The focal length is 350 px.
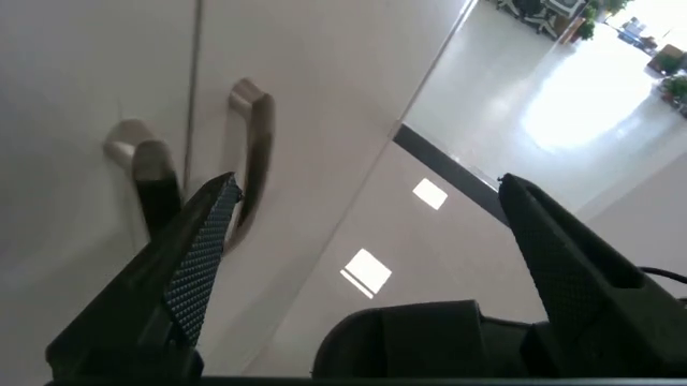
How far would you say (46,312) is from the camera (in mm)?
155

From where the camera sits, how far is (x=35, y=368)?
0.174 metres

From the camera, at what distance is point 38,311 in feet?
0.496

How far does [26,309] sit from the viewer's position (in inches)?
5.71

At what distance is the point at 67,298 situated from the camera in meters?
0.162
